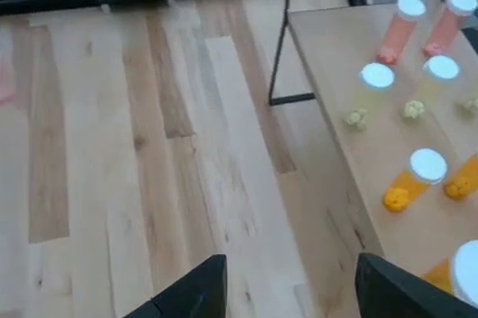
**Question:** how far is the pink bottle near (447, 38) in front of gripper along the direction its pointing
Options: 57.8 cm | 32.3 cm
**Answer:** 32.3 cm

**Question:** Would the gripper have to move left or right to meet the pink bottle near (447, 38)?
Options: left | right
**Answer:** right

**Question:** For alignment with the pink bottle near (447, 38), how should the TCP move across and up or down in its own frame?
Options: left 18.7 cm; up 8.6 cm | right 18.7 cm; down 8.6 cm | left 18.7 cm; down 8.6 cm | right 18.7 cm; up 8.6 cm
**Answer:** right 18.7 cm; up 8.6 cm

